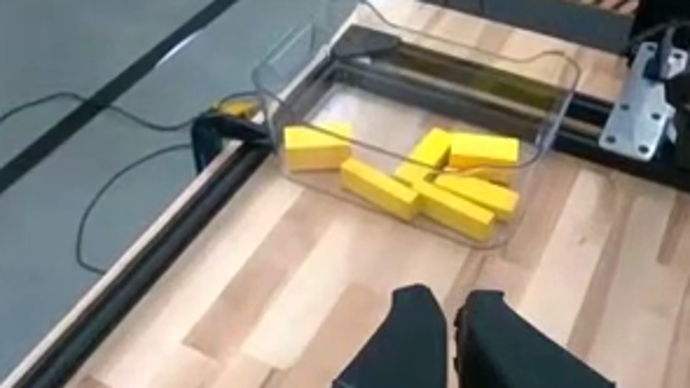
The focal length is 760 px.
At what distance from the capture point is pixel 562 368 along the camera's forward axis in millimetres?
79

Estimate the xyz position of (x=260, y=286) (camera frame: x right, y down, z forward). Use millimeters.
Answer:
(-68, 75, 621)

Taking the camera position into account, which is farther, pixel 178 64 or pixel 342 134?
pixel 178 64

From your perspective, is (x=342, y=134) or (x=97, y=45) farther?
(x=97, y=45)

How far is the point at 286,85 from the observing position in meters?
0.723

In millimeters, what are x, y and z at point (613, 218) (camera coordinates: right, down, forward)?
(240, 22, 663)

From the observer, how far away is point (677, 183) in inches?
26.86

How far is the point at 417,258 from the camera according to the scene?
0.637 metres

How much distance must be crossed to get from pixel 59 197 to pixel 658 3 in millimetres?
1485

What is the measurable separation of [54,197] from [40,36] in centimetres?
76.5

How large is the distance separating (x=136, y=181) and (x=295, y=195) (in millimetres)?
1362

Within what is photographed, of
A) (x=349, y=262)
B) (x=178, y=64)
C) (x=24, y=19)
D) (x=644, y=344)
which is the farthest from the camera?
(x=24, y=19)

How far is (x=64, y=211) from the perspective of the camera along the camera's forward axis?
188.8cm

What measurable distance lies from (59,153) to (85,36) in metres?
0.562

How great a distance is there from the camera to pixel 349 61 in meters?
0.806

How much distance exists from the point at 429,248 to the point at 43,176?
1.581 meters

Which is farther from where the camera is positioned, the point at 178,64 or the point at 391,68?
the point at 178,64

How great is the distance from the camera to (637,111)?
729 millimetres

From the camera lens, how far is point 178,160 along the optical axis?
79.16 inches

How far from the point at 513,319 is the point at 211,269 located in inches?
21.98

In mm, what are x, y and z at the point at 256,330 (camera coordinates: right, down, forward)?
(-68, 106, 592)

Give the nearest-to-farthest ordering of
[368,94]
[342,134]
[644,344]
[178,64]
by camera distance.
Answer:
[644,344]
[342,134]
[368,94]
[178,64]

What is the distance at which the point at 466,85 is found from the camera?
0.786 m
